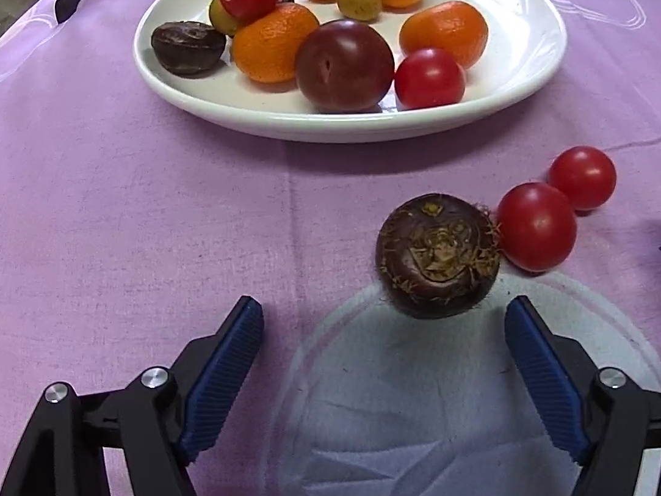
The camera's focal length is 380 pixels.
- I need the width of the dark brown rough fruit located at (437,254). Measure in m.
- 0.040 m
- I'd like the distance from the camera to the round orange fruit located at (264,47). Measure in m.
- 0.150 m
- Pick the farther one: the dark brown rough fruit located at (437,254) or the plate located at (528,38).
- the plate
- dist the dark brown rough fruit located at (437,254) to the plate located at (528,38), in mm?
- 162 mm
